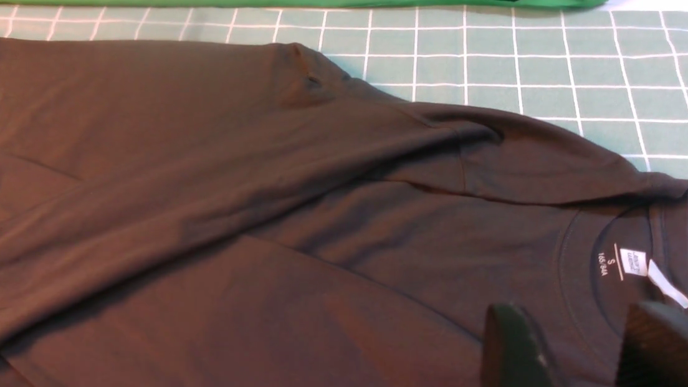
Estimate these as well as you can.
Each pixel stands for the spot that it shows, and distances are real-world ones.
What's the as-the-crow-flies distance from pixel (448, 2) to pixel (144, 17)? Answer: 32.6 cm.
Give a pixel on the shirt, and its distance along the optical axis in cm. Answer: (240, 199), 47.3 cm
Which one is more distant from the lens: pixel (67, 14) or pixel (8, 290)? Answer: Pixel (67, 14).
